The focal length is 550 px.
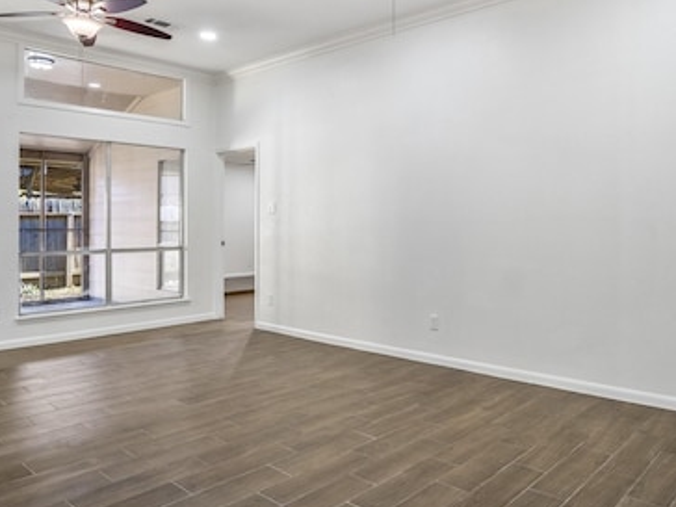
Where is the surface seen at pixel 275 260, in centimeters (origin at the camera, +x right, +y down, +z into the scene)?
(-71, 7, 661)

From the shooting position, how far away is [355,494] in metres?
2.67

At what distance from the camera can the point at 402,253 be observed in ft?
17.3

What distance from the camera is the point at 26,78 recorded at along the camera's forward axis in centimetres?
593

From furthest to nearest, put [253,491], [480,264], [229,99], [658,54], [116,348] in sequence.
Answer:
1. [229,99]
2. [116,348]
3. [480,264]
4. [658,54]
5. [253,491]

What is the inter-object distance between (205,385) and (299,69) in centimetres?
360

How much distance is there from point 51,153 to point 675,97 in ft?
20.0

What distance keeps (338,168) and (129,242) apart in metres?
2.97

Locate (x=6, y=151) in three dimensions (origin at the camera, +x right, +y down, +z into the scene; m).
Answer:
(-3.34, -1.06, 5.83)

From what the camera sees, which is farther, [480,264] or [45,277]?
[45,277]

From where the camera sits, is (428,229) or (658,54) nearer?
(658,54)

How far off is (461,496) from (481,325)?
2214mm

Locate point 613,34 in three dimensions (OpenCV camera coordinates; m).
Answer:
(1.99, -1.58, 3.74)

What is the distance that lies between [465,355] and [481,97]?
2.22 m

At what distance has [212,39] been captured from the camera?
5.88 m

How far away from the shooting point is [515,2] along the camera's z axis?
429cm

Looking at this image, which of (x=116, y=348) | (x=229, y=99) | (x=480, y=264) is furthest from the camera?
(x=229, y=99)

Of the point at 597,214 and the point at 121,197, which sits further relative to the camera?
the point at 121,197

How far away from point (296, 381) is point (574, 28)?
3.49 m

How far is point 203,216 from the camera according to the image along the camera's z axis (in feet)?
24.4

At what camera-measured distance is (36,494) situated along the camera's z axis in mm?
2787

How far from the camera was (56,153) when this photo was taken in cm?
637

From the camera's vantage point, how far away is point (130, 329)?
6.79 metres
